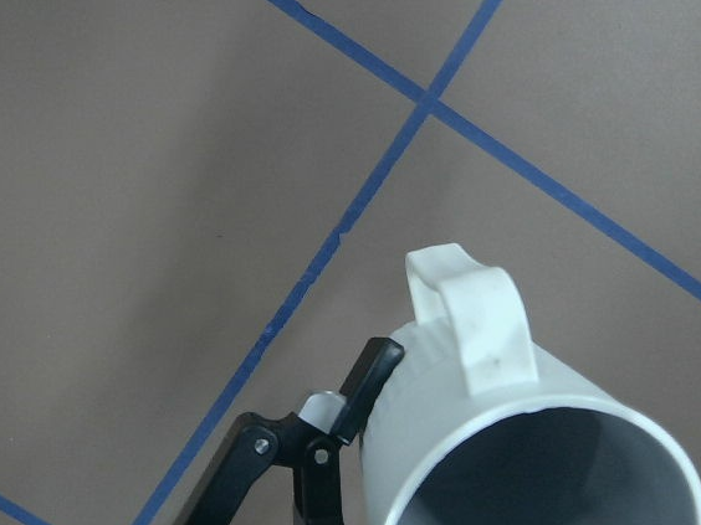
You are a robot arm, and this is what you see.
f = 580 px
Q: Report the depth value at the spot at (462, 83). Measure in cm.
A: 37.4
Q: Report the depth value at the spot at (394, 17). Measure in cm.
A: 36.7
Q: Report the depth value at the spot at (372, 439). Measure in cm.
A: 18.0
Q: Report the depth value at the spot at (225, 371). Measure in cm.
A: 39.3
